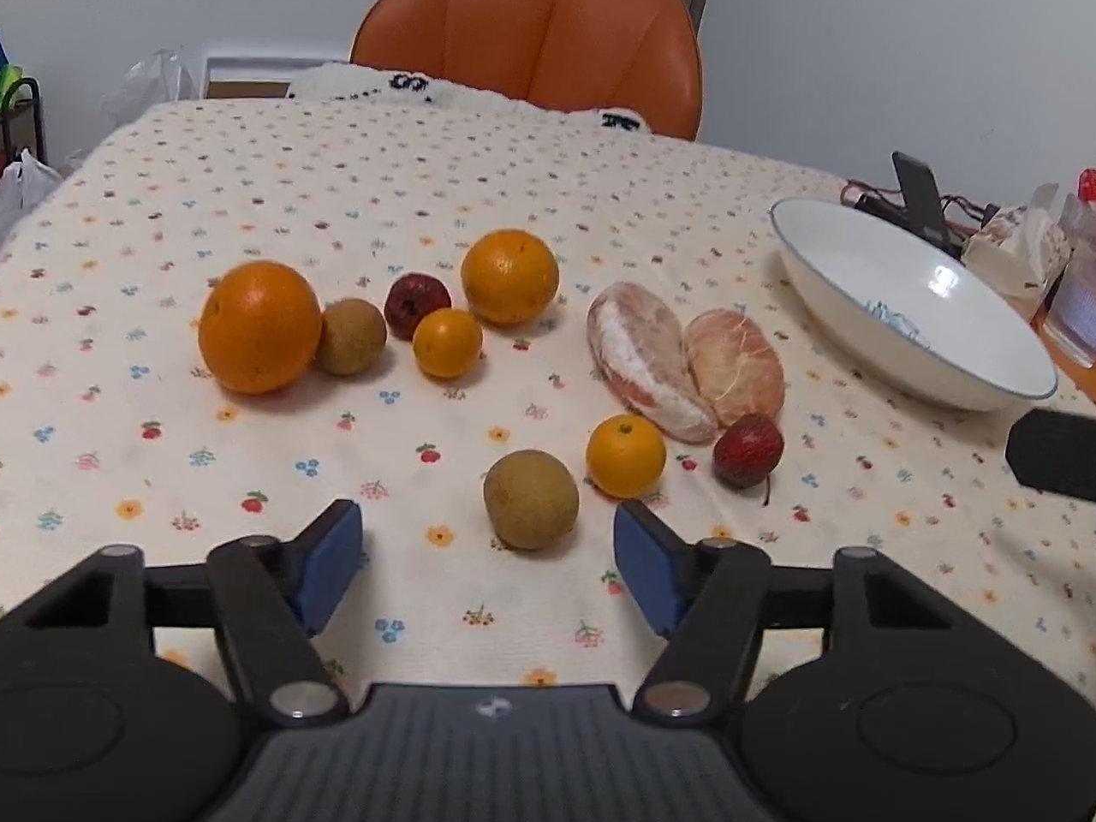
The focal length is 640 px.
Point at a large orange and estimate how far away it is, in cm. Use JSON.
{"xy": [262, 317], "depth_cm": 18.2}
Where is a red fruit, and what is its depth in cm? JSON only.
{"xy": [747, 452], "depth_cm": 19.5}
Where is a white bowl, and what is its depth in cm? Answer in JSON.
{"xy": [894, 301], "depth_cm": 35.6}
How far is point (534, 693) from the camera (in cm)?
6.1
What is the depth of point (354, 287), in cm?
26.2
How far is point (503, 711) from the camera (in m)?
0.058
